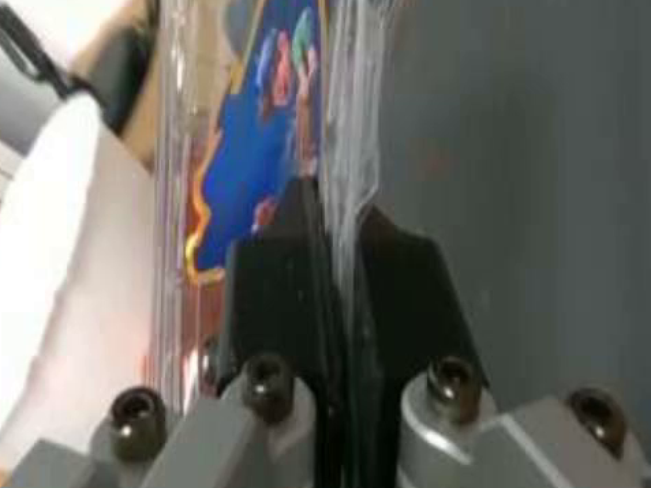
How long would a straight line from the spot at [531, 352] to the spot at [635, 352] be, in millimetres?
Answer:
38
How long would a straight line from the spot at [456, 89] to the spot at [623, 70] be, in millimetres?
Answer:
86
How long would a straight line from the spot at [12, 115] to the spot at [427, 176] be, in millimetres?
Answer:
940
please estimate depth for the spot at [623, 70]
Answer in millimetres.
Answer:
274
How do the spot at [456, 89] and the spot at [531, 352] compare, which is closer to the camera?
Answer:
spot at [531, 352]
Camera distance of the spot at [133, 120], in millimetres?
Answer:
691
